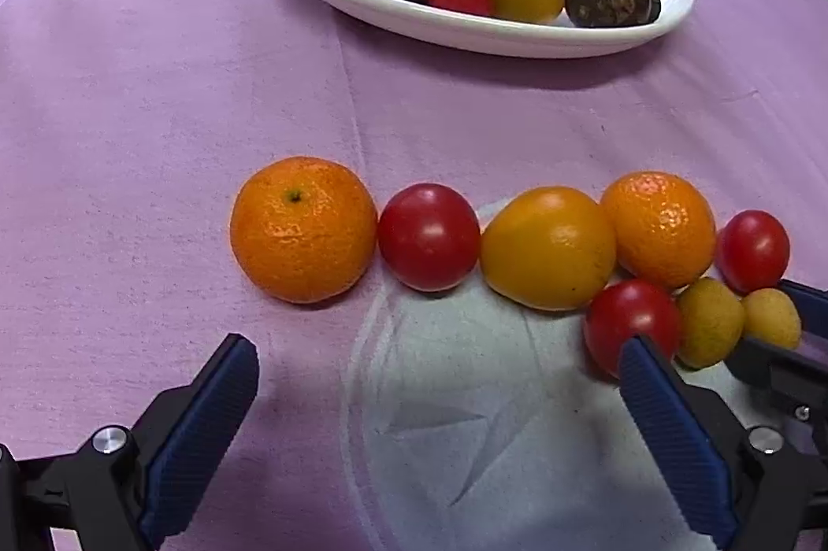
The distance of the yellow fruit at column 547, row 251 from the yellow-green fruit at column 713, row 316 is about 59 mm.
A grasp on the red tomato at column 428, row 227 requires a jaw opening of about 30 mm.
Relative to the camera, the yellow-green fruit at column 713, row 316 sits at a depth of 129 mm.
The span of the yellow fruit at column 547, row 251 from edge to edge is 39 mm.
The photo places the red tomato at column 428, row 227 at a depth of 136 mm.
